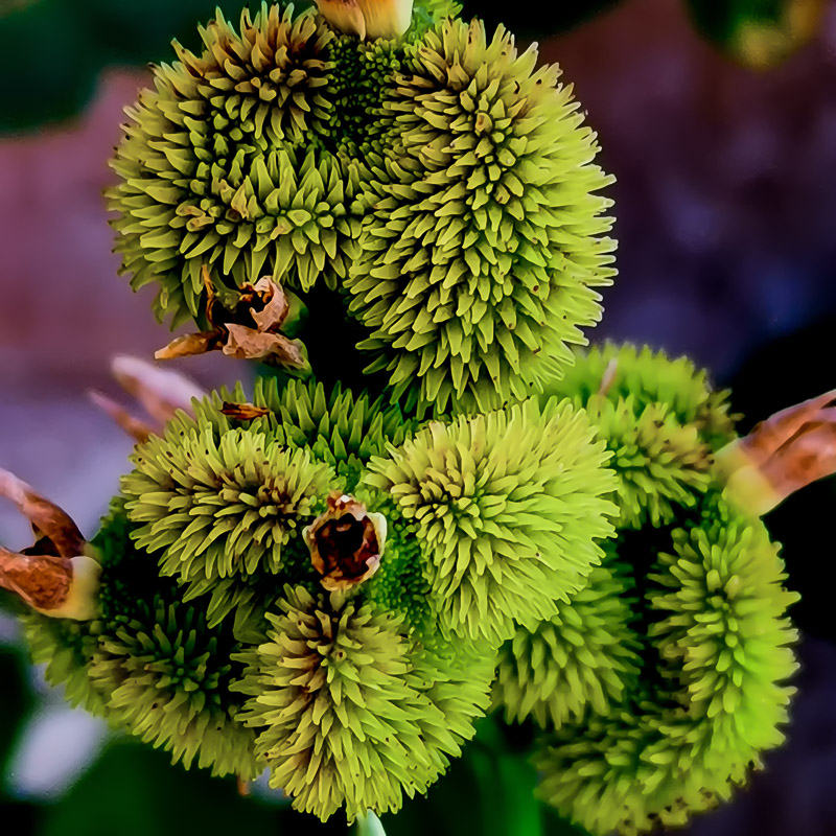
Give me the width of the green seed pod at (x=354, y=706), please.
1.5cm or so.

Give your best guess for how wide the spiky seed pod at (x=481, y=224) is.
The spiky seed pod at (x=481, y=224): about 1.7cm.

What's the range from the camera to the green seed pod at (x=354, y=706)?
That's 9.2cm.

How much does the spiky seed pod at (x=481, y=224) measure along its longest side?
My estimate is 2.7cm.

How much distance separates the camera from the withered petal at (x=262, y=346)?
Around 9.8cm.

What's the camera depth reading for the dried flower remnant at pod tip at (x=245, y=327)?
Roughly 9.7cm from the viewpoint.

